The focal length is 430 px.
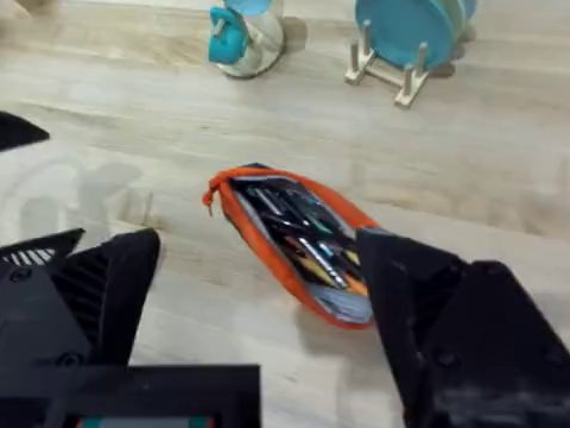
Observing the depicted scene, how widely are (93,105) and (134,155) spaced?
11.3cm

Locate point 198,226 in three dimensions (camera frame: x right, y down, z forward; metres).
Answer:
(-0.108, 0.016, 0.539)

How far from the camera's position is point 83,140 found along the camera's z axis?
60.4 centimetres

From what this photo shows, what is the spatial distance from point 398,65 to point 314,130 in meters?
0.123

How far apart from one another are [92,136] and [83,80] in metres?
0.096

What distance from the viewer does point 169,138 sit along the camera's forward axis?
0.576m

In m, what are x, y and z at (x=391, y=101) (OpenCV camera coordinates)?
(0.125, -0.134, 0.524)

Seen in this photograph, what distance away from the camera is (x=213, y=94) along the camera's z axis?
577 millimetres

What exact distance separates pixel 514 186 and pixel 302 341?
281 mm

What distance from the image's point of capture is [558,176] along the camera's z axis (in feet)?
1.540

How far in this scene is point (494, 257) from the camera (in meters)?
0.466

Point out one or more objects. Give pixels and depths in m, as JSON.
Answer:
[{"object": "teal plate", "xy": [409, 29], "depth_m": 0.464}]

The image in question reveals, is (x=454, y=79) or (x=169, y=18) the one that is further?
(x=169, y=18)

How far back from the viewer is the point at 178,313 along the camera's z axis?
520 mm

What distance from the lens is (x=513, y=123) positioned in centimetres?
49.0

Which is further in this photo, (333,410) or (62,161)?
(62,161)

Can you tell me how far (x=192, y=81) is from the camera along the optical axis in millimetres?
588

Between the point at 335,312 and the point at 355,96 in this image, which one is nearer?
the point at 335,312
